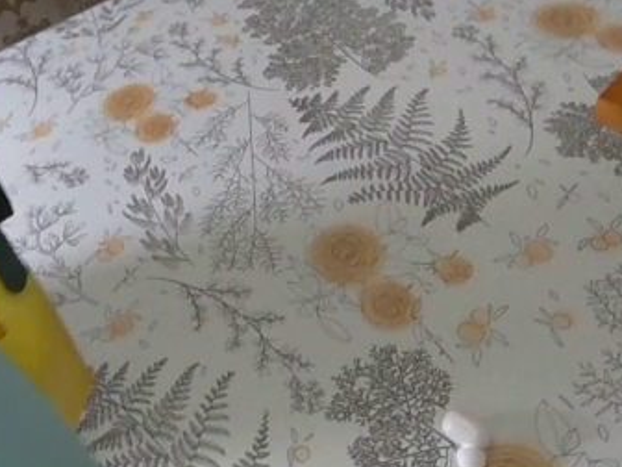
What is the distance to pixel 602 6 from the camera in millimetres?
514

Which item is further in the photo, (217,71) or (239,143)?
(217,71)

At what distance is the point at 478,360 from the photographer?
35.6cm

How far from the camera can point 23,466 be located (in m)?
0.079

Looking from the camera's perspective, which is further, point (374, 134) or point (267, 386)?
point (374, 134)

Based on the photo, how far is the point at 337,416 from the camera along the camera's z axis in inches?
13.62

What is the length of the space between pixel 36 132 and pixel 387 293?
29.1cm

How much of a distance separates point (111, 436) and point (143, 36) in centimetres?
34.1

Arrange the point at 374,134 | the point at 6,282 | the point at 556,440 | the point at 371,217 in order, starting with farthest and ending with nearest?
the point at 374,134 → the point at 371,217 → the point at 556,440 → the point at 6,282

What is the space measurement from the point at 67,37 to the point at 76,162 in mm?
158

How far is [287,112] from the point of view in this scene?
48.7 centimetres

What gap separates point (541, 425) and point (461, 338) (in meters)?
0.054

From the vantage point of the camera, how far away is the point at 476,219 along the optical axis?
1.349ft

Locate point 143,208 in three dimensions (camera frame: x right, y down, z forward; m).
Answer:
(-0.106, -0.016, 0.448)

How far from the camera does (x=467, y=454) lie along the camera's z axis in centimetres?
31.9

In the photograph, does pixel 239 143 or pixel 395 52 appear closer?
pixel 239 143

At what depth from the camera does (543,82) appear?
1.552 ft

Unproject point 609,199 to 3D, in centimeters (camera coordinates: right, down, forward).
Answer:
(15.8, -1.8, 40.9)

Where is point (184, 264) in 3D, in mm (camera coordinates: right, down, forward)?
(-74, 18, 415)

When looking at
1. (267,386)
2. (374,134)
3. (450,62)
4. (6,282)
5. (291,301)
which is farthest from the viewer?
(450,62)

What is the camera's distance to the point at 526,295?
0.376 metres

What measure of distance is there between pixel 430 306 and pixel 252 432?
0.362 feet

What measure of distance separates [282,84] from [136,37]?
0.146 metres
